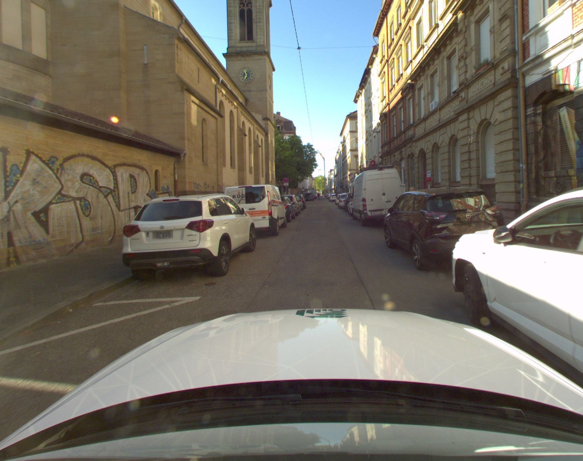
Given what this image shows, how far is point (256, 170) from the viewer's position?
1209 inches

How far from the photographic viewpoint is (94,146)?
920 cm

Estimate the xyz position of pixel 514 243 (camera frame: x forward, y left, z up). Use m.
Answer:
(2.68, -2.05, -0.12)

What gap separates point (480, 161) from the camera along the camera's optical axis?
1039cm

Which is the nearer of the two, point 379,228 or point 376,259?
point 376,259

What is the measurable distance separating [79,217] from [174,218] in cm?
481

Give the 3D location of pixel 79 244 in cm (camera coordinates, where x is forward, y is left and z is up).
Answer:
(886, 564, -31)

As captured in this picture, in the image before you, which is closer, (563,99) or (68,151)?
(563,99)

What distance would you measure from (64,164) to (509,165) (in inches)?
480

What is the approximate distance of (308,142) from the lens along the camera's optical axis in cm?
5522

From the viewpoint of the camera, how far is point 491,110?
30.1ft

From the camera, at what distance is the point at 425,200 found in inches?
228

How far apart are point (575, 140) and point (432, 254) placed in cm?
464

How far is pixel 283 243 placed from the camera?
9834 millimetres

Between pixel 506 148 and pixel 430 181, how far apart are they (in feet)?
24.1

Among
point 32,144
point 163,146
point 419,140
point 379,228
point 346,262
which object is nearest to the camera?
point 346,262

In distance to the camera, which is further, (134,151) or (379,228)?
(379,228)

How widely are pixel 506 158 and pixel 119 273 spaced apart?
409 inches

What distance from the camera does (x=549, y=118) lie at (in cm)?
735

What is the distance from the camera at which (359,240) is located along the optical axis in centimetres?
995

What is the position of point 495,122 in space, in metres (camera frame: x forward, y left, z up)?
(9.07, -6.61, 3.42)

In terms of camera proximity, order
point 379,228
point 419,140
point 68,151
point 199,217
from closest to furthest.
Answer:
point 199,217 → point 68,151 → point 379,228 → point 419,140

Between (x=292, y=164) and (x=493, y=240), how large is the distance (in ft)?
137
